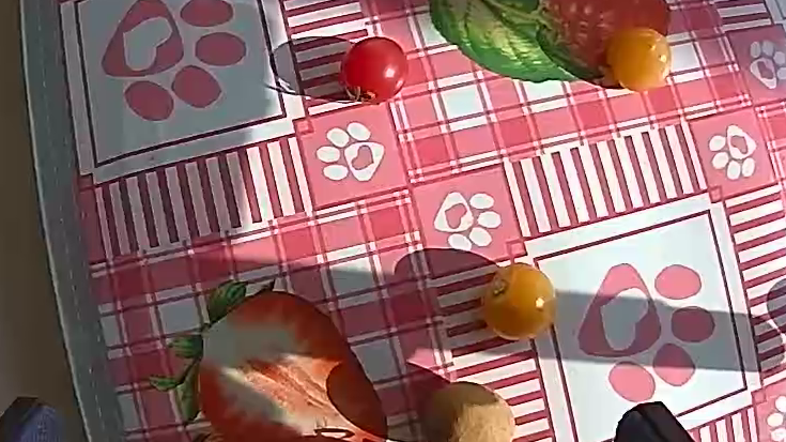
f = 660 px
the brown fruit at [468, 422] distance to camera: 169 millimeters
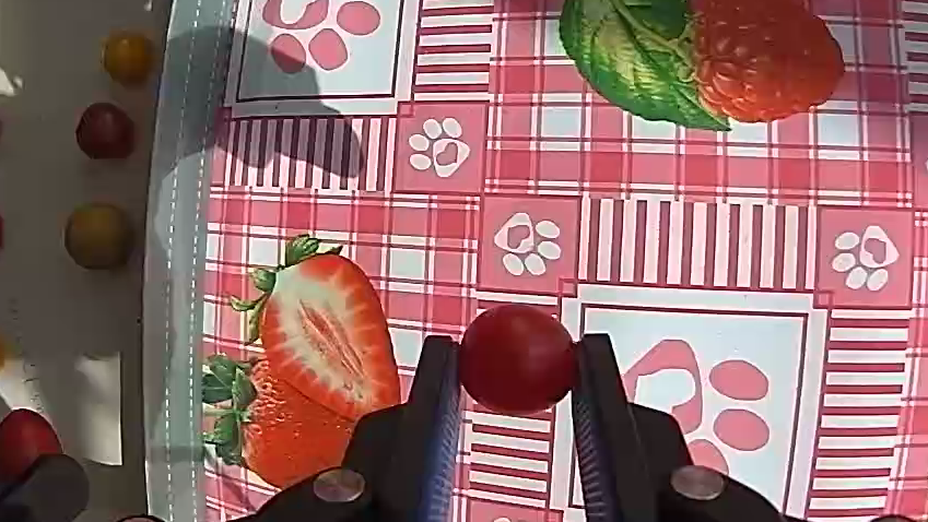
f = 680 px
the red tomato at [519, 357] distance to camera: 112 millimeters
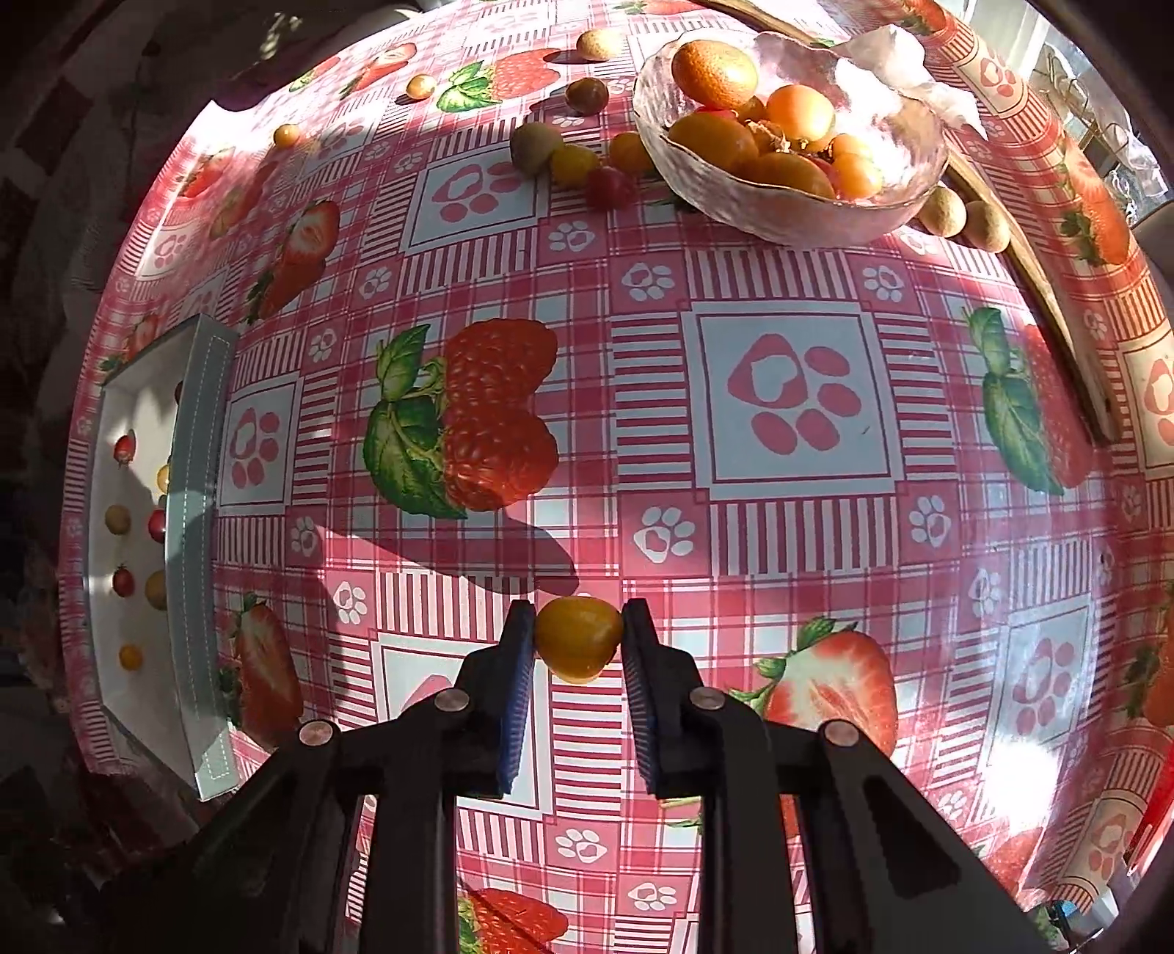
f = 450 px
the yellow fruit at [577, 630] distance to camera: 114 millimeters
